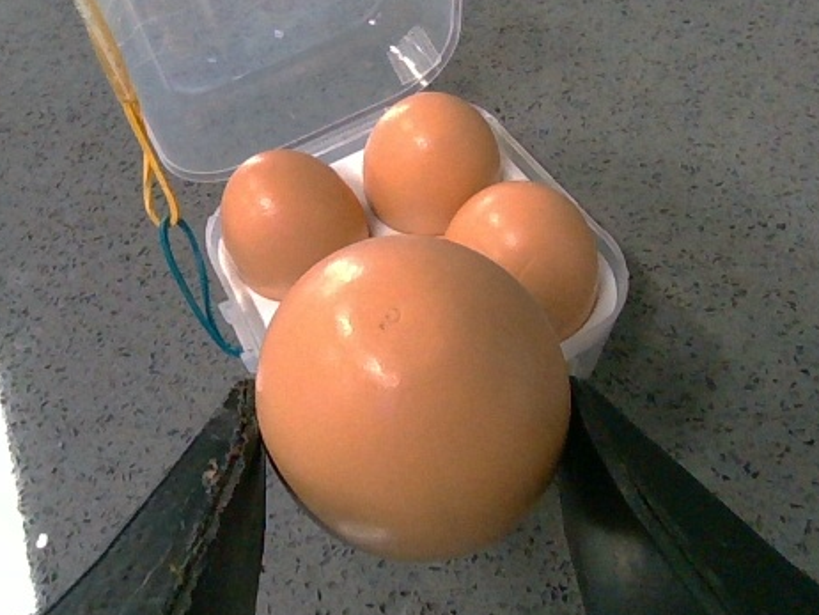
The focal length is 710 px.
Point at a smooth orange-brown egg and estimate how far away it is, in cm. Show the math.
Position in the image: (289, 211)
Endpoints: (229, 254), (337, 176)
Span in the image = √((337 − 229)² + (254 − 176)²) = 133 px
True span ≈ 3.7 cm
Distance from the camera = focal length × true span ÷ span in the image = 710 × 3.7 ÷ 133 = 19.8 cm
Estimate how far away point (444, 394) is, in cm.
8.2
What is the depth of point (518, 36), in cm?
31.0
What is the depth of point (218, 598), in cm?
7.4
